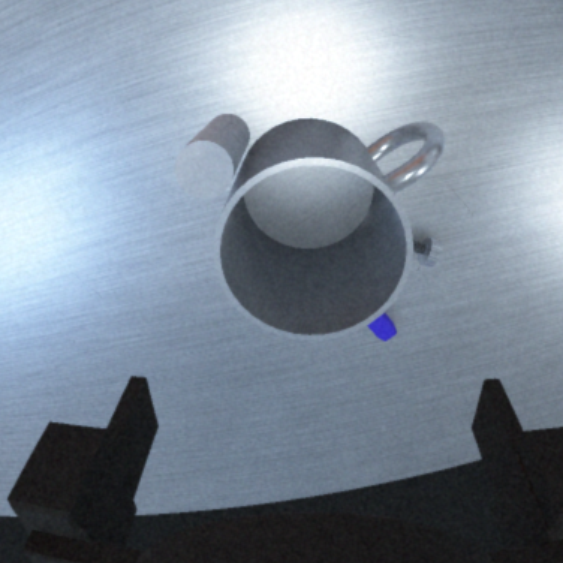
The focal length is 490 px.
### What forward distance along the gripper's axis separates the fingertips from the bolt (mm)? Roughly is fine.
182 mm.

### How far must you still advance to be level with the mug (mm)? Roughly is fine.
191 mm.

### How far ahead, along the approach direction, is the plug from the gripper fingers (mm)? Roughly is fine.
186 mm.

